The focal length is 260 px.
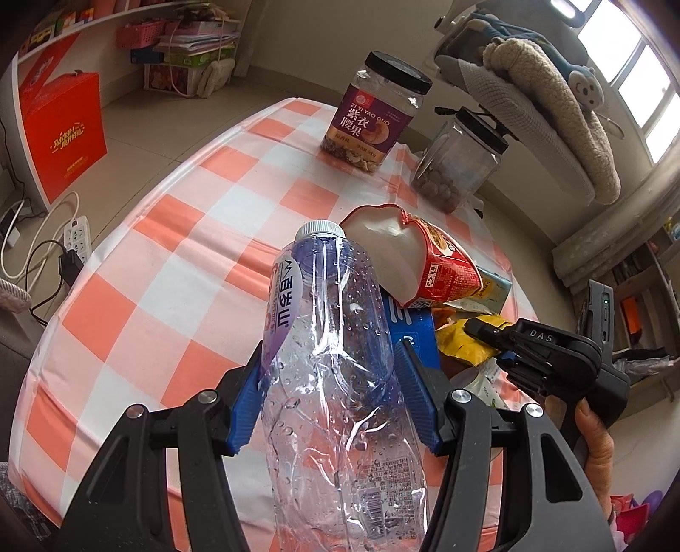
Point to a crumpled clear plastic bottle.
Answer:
(332, 361)

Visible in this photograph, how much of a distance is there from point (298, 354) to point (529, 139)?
0.530 metres

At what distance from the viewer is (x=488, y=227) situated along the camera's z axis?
1.030 m

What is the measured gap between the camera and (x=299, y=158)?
1.064ft

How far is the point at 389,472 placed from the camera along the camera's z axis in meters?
0.075

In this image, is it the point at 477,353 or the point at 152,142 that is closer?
the point at 477,353

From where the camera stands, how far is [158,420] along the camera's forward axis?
66 mm

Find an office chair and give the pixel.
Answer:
[536,102]

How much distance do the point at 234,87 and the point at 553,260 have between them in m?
1.909

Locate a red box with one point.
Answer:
(64,132)

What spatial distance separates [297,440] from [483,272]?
0.880 feet

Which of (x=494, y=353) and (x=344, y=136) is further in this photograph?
(x=344, y=136)

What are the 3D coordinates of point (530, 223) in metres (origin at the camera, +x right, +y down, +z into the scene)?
(1.139, -0.339, 1.185)

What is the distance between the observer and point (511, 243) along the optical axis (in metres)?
1.065

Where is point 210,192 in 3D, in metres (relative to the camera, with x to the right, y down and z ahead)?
(-0.132, -0.094, 0.246)

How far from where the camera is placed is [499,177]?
1082 millimetres

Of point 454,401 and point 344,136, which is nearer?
point 454,401

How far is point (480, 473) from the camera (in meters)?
0.044

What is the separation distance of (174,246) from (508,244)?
1.294 meters

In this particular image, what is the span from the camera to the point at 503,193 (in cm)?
114.2
